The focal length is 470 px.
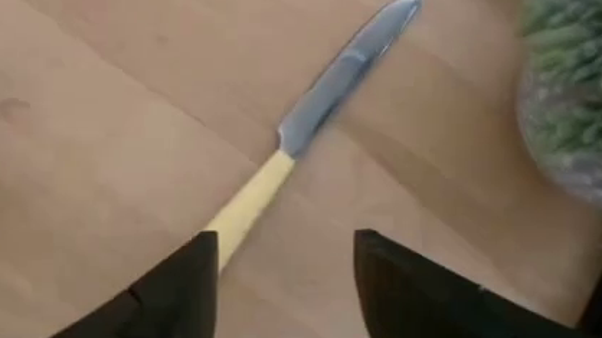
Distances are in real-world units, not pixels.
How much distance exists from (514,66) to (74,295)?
0.226 m

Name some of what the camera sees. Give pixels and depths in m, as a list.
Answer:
- knife (317, 124): 0.209 m

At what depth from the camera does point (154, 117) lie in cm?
19.4

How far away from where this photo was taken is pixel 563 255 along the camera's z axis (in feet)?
0.750

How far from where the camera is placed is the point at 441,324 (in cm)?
7.1

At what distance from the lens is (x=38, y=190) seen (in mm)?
177

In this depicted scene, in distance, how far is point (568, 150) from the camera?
190 mm

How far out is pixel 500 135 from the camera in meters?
0.231

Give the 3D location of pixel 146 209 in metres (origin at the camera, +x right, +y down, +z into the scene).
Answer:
(-0.065, 0.017, 0.187)

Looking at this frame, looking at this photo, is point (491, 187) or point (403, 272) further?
point (491, 187)

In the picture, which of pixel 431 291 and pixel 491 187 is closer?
pixel 431 291

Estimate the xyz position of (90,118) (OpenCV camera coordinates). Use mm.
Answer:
(-89, -21, 186)

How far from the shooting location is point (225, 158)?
0.198 m

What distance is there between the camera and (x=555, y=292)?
225mm

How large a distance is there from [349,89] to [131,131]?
0.098 m

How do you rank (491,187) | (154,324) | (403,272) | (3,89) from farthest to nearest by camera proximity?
(491,187)
(3,89)
(403,272)
(154,324)

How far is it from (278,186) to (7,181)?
112 millimetres

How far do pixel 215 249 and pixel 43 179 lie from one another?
121 millimetres
